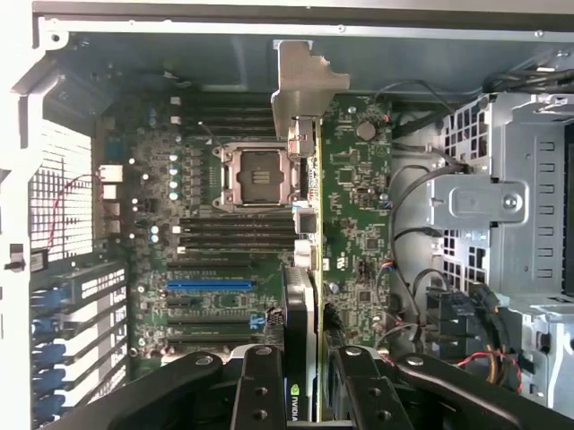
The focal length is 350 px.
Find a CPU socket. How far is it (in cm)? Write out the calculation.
Position in the image: (260, 178)
Opposite edges: (221, 177), (299, 177)
Span in the image = 299 − 221 = 78 px
Actual span ≈ 8.2 cm
Depth = focal length × actual span ÷ span in the image = 350 × 8.2 ÷ 78 = 36.8 cm
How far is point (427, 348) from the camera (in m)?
0.35
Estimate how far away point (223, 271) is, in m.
0.38
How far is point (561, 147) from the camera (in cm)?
31.2
